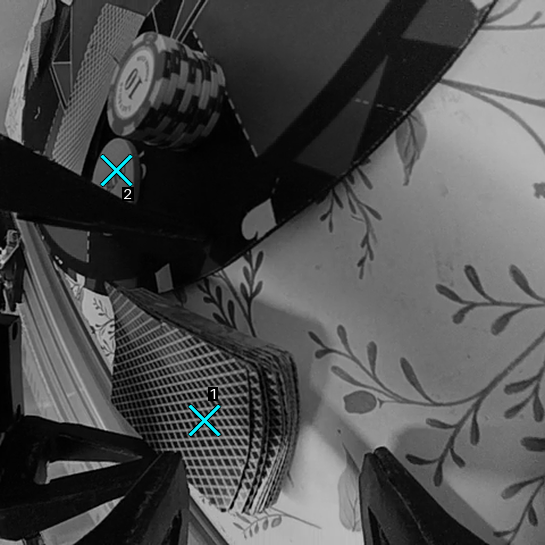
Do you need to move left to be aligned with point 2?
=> Yes
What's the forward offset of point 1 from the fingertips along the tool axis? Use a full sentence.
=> Depth-wise, along the approach, point 1 lies in front of the fingers by 2.2cm.
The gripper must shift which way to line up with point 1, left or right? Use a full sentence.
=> Point 1 lies to the gripper's left.
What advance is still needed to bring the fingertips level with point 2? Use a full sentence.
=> The remaining forward travel before the fingers are even with point 2 is 11.5cm.
